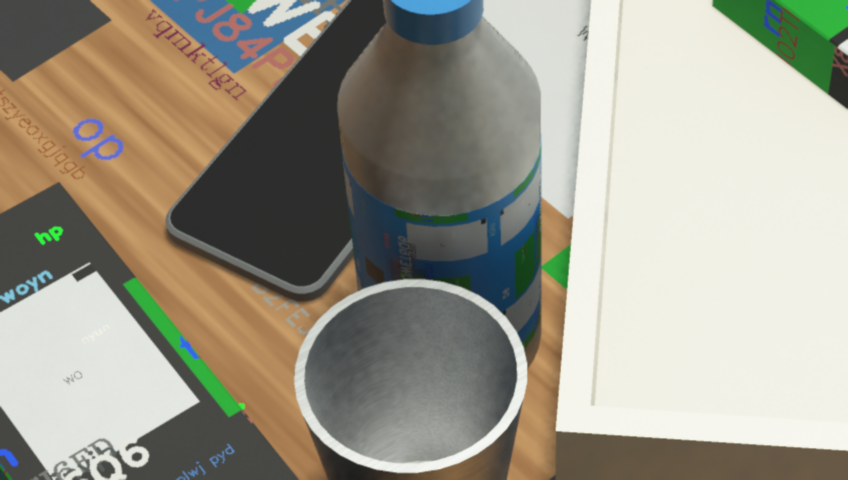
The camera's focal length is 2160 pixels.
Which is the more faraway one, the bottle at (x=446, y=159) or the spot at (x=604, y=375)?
The spot at (x=604, y=375)
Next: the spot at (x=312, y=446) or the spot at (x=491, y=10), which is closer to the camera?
The spot at (x=312, y=446)
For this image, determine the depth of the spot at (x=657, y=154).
82.1 cm
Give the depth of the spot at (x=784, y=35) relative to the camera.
83.7 cm
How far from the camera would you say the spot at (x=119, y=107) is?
85.2 cm
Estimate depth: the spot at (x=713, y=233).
79.7 cm
